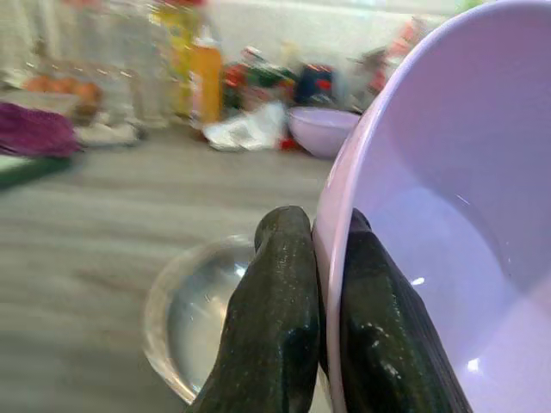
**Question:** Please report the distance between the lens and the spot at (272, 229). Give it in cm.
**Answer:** Approx. 7.8 centimeters.

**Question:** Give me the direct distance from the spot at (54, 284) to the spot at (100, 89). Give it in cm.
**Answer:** Approx. 58.6 centimeters.

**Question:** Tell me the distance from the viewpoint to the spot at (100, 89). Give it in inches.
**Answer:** Approx. 28.3 inches.

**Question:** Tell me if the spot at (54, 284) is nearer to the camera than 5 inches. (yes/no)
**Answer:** No.

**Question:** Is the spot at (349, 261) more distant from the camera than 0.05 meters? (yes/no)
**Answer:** Yes.

